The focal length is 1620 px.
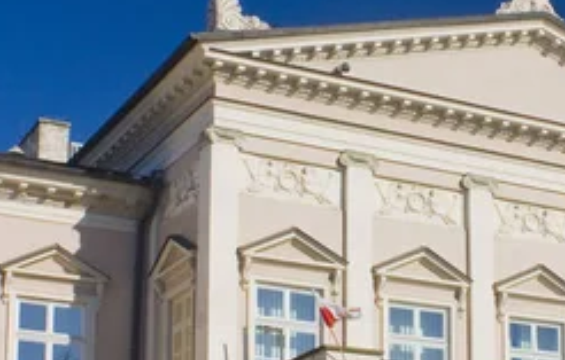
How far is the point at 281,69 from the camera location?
25141 mm

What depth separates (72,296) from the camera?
26015 millimetres

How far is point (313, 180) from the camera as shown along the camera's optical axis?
1002 inches

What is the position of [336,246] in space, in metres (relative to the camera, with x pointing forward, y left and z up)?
(25.31, -0.84, -1.04)

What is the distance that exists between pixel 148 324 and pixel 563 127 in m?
7.89

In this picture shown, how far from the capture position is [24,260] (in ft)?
84.0

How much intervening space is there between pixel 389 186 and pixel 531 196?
282 centimetres

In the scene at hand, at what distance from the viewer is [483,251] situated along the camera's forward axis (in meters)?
26.5

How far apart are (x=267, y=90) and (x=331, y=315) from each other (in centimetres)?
426

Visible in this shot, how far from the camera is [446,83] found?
27.3 meters

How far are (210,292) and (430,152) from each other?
4.89 meters

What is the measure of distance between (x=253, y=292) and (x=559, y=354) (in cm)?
586

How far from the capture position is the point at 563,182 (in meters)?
27.8

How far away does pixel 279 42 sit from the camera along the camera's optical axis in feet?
83.2

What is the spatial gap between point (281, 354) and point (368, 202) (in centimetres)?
294

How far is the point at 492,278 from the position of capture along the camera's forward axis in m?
26.5

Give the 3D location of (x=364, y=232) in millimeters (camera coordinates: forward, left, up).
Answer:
(25554, -1289, -835)

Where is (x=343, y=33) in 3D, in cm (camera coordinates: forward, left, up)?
(2601, -98, 236)
